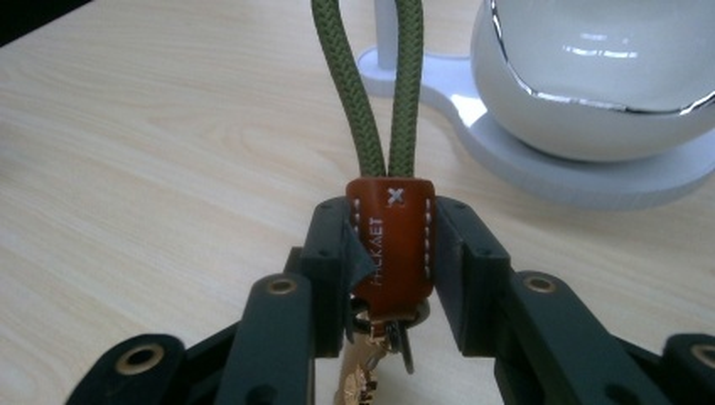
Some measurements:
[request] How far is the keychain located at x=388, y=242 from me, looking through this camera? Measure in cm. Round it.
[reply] ~8 centimeters.
